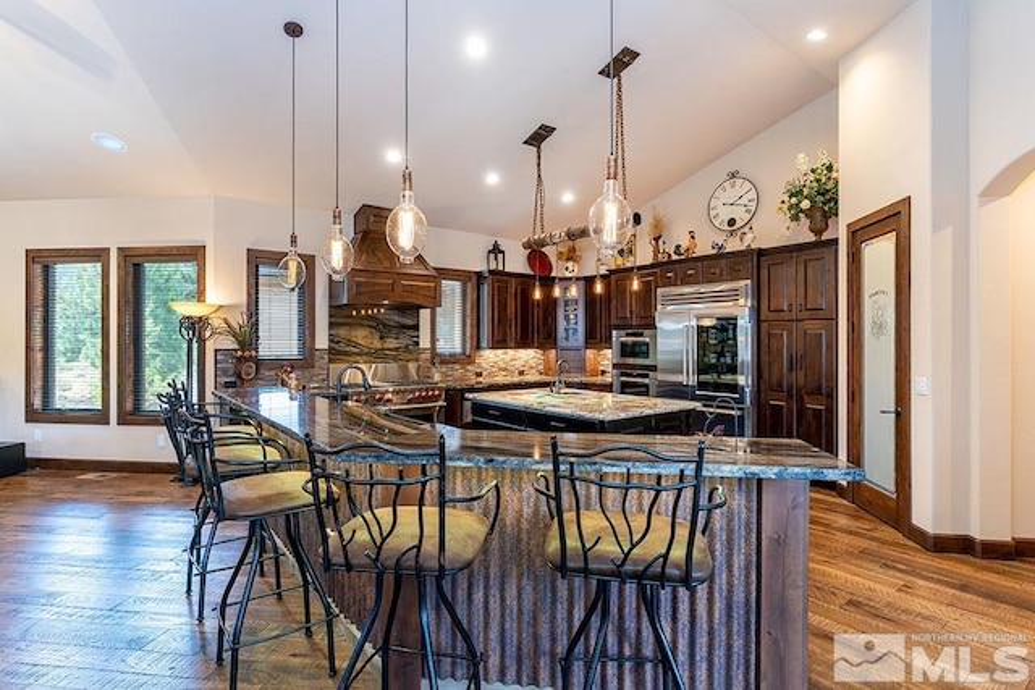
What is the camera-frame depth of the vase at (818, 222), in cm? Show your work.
Edges: (818, 206), (818, 239)
Real size across the line of sight ≈ 31.2 cm
Apparent size = 239 - 206 = 33 px
Focal length ≈ 550 px
Depth = focal length · real size / apparent size = 550 · 31.2 / 33 = 520.0 cm
